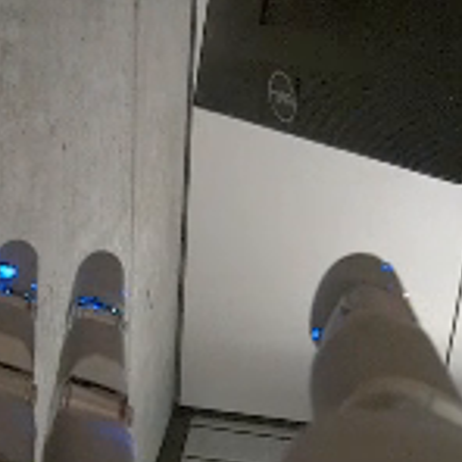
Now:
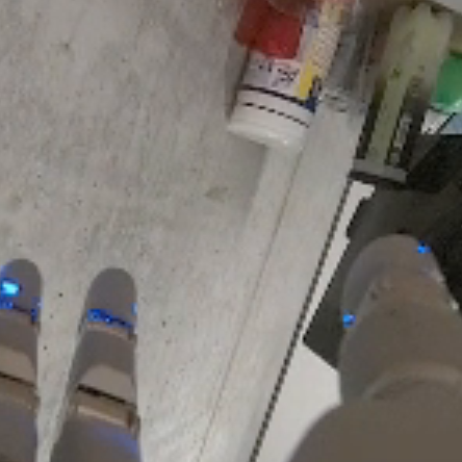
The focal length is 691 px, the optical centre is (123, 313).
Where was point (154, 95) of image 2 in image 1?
out of view
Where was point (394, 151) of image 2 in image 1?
out of view
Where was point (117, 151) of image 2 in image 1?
out of view
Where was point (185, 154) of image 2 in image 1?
out of view
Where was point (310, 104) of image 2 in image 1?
out of view
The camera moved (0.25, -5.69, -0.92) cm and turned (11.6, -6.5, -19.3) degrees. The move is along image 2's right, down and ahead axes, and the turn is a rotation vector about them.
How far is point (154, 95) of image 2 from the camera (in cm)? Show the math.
Match in image 1: out of view, so can't triangulate
Depth ≈ 72.3 cm
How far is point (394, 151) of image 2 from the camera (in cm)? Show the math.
Match in image 1: out of view, so can't triangulate
Depth ≈ 88.8 cm
